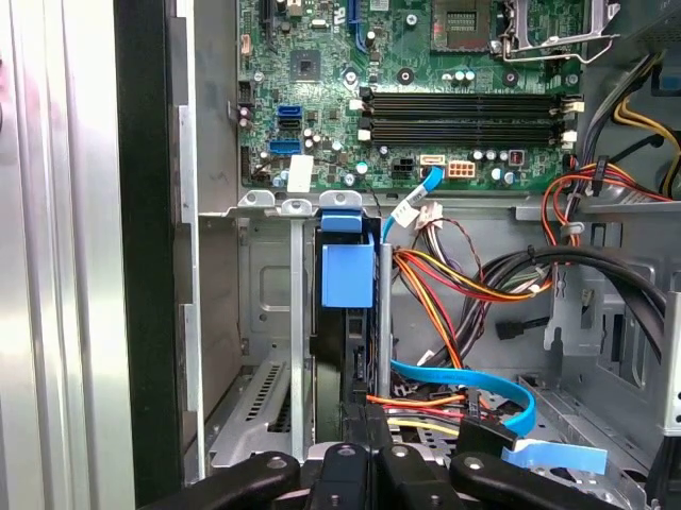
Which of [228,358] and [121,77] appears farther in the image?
[228,358]

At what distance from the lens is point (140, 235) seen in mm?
157

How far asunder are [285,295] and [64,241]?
18.4 cm

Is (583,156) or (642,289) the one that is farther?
(583,156)

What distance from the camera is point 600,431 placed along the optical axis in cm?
25.8

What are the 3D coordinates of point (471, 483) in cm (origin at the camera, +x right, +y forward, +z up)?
(3.2, 10.2, -5.5)

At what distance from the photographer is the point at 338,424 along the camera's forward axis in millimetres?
184

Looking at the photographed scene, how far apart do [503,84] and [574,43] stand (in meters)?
0.048

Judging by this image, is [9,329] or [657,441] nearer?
[657,441]

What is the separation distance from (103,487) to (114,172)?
26.7 cm

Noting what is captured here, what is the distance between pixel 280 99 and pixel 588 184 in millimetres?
224

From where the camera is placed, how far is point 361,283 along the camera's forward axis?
17.4 cm

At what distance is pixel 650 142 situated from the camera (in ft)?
1.014

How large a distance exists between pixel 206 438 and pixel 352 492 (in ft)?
0.487

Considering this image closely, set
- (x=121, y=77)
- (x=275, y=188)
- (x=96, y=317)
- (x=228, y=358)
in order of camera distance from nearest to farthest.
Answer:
(x=121, y=77) → (x=228, y=358) → (x=275, y=188) → (x=96, y=317)

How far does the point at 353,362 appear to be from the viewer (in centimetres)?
18.2

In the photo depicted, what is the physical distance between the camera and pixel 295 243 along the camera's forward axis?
0.575 feet

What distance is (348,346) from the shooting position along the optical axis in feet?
0.594

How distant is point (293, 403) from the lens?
183mm

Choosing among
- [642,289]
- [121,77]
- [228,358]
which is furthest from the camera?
[228,358]

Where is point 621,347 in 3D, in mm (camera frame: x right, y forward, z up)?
(216, 320, -67)

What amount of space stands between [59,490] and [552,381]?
16.59 inches

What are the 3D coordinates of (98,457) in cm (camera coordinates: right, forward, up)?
(-20.6, 35.4, -16.8)
